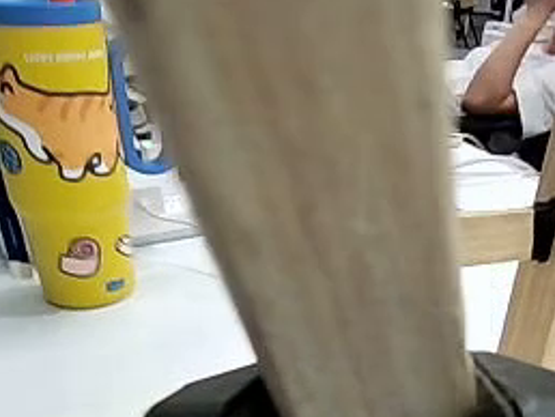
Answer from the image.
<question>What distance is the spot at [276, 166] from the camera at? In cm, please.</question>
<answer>About 6.5 cm</answer>
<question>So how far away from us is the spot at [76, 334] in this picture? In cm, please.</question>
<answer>About 44.6 cm</answer>
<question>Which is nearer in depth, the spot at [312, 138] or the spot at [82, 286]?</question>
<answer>The spot at [312, 138]</answer>
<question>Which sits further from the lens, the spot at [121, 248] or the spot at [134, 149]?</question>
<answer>The spot at [134, 149]</answer>
